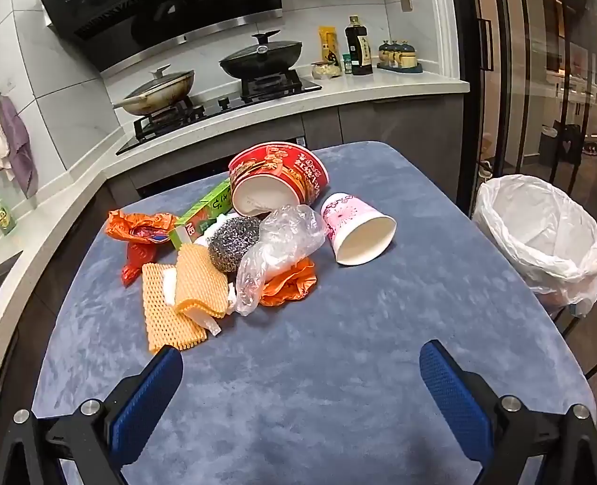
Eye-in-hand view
Note to self: check how much farther the bin at (542, 235) is from the camera than the steel scourer at (233, 243).
1: 31.2 centimeters 2: 18.3 centimeters 3: 6.3 centimeters 4: 10.7 centimeters
4: 10.7 centimeters

What distance separates the blue-covered table at (321, 400) from the camera?
1: 13.4 centimeters 2: 22.3 centimeters
2: 22.3 centimeters

Which is nearest the camera out of the red noodle bowl at (278, 176) and the green box at (202, 212)?
1: the green box 2: the red noodle bowl
2: the red noodle bowl

As seen in the photo, which lies farther from the camera: pixel (412, 408) or the pink paper cup at (356, 231)?
1: the pink paper cup at (356, 231) 2: pixel (412, 408)
1: the pink paper cup at (356, 231)

What's the camera's distance to pixel (370, 28)?
1: 113.4 centimeters 2: 57.0 centimeters 3: 225.3 centimeters
1: 113.4 centimeters

camera to pixel (512, 330) distance pls
1: 23.0 centimeters 2: 15.1 centimeters 3: 9.9 centimeters 4: 6.5 centimeters
1: 23.0 centimeters

Please report the distance between the lens and pixel (352, 464).
1: 17.4 centimeters 2: 36.9 centimeters
1: 17.4 centimeters

